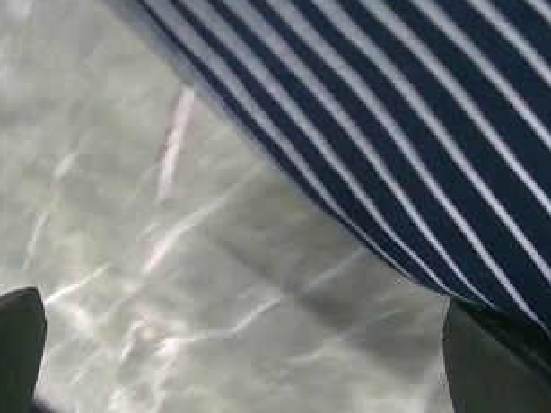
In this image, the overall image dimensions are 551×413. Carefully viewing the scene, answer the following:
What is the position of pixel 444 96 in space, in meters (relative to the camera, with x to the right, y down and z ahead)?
(0.031, -0.020, 0.131)

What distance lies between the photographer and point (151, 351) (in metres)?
0.206

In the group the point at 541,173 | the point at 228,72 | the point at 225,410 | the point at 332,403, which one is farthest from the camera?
the point at 225,410

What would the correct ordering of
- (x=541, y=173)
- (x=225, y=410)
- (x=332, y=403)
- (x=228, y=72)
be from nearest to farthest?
(x=541, y=173) < (x=228, y=72) < (x=332, y=403) < (x=225, y=410)

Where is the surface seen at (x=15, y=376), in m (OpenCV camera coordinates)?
(-0.050, 0.033, 0.134)

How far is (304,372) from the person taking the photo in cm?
17.9

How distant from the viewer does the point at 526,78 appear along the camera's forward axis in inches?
4.85

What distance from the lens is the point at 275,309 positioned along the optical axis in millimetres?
176

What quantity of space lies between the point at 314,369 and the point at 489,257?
0.059 meters

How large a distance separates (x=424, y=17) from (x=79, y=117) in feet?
0.319

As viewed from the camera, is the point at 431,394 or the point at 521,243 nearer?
the point at 521,243

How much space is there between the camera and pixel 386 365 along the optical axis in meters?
0.165

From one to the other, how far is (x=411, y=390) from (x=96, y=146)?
10.1 centimetres

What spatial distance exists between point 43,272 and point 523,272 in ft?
0.477

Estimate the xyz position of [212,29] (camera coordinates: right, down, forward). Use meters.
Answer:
(-0.013, -0.038, 0.151)

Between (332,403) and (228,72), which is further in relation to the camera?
(332,403)

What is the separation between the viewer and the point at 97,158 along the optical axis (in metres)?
0.187

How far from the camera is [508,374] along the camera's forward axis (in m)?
0.110

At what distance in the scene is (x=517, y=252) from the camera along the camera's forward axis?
133 mm

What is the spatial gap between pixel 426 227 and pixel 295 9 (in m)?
0.050

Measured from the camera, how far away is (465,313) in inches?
5.35

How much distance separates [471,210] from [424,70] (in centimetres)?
2.8

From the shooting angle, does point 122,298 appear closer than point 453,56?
No
